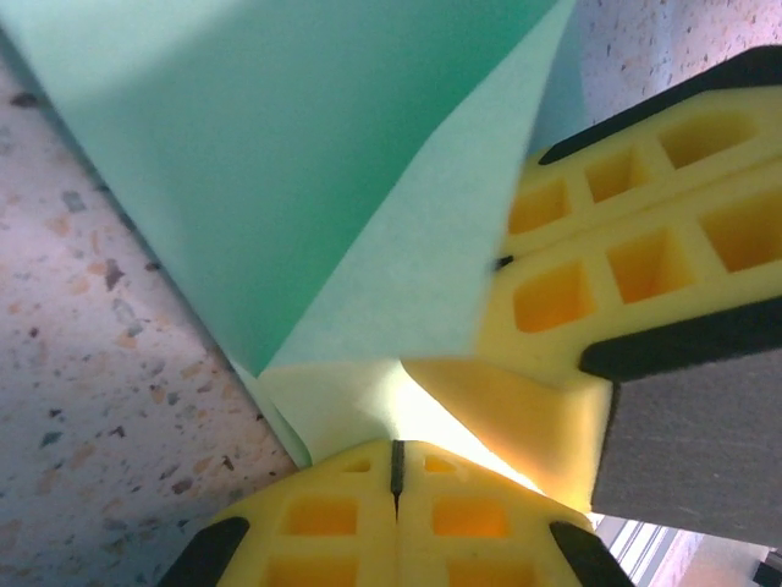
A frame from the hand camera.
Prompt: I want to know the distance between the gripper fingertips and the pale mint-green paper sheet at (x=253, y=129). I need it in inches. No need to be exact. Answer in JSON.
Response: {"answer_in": 3}

